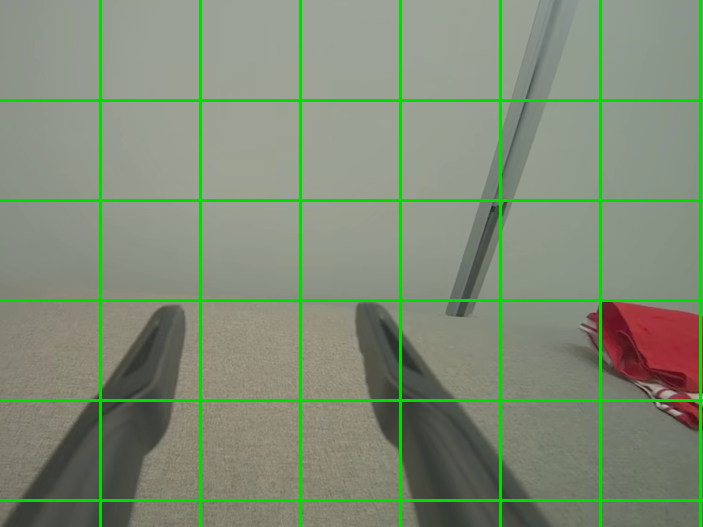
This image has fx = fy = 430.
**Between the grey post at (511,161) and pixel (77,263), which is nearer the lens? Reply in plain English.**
Out of pixel (77,263) and the grey post at (511,161), closest to the camera is pixel (77,263).

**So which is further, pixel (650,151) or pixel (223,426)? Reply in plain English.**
Measured from the camera, the farther of pixel (650,151) and pixel (223,426) is pixel (650,151).

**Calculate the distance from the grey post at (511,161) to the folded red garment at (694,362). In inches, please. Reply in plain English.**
Measured in 3D, the distance from the grey post at (511,161) to the folded red garment at (694,362) is 19.9 inches.

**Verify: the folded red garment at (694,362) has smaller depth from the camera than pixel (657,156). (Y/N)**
Y

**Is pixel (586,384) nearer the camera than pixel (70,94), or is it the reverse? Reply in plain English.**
Of pixel (586,384) and pixel (70,94), the one in front from the camera's view is pixel (586,384).

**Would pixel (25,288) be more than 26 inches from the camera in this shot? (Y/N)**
N

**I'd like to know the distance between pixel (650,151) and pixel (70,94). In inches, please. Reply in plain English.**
The real-world distance between pixel (650,151) and pixel (70,94) is approximately 43.6 inches.

